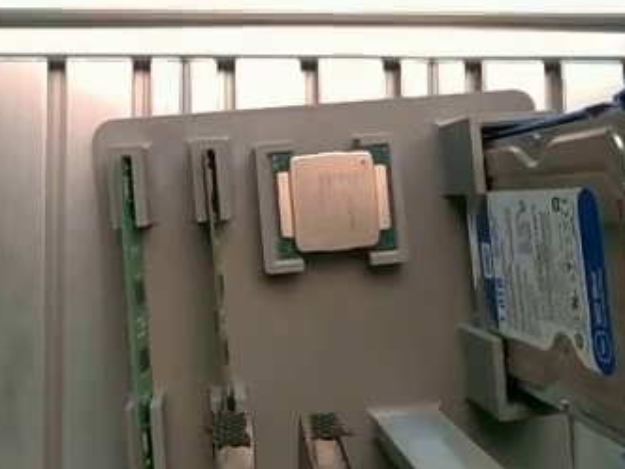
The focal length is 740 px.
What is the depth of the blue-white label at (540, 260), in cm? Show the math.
True size ≈ 5.7 cm
Endpoints: (533, 190), (549, 348)
Size in the image = √((549 - 533)² + (348 - 190)²) = 159 px
Depth = focal length × true size / size in the image = 740 × 5.7 / 159 = 26.5 cm
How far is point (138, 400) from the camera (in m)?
0.311
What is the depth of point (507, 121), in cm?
31.1
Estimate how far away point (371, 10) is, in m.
0.361
